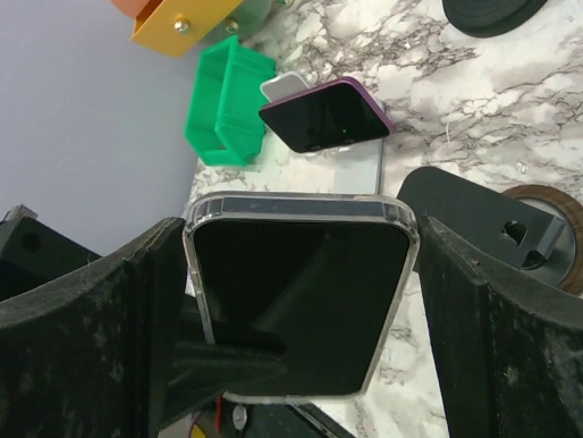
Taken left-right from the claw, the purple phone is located 0.021 m to the right.
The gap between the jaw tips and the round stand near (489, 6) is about 0.330 m.
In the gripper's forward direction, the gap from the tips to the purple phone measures 0.225 m.
